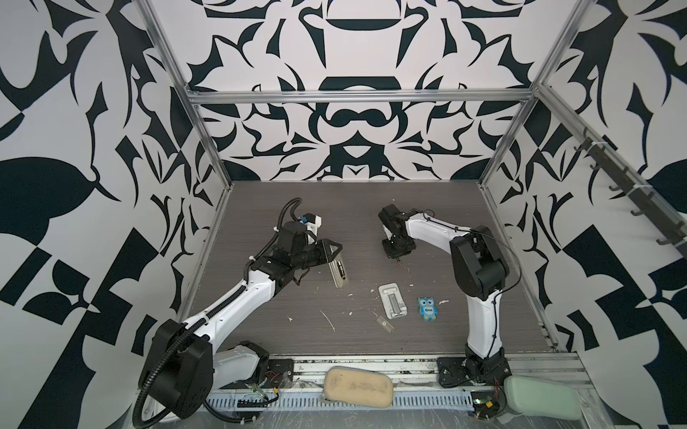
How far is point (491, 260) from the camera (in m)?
0.570
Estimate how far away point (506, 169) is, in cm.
111.7
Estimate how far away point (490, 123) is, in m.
1.047
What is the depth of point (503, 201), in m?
1.146
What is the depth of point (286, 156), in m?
1.172
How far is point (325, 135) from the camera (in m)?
1.100
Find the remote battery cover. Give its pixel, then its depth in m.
(381, 320), 0.844 m
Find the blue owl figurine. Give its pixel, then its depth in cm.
(428, 309), 85.2 cm
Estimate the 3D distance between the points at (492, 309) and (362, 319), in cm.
39.5
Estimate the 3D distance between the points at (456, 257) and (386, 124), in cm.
66.4
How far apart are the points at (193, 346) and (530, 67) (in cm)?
118.3
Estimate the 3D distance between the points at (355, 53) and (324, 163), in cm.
46.4
